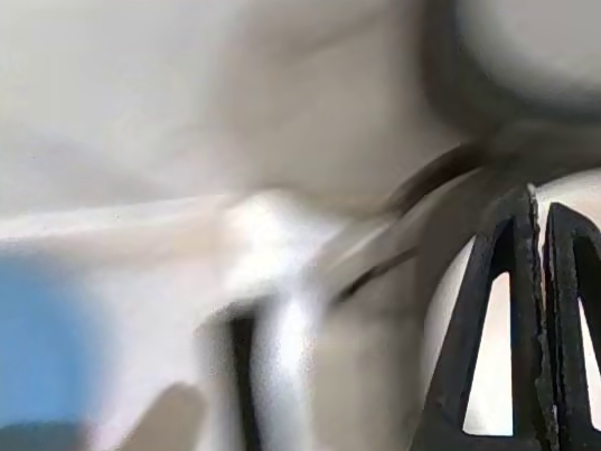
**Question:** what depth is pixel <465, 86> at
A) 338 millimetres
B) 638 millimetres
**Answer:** A

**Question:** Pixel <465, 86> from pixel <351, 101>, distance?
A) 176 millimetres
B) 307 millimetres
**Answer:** A

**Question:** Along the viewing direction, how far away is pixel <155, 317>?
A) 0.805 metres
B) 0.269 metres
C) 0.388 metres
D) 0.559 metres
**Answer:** D

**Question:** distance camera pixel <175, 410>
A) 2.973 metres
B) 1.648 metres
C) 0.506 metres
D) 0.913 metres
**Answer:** C

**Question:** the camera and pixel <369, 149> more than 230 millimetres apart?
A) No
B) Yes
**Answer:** B

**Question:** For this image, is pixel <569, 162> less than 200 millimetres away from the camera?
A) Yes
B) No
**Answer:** B

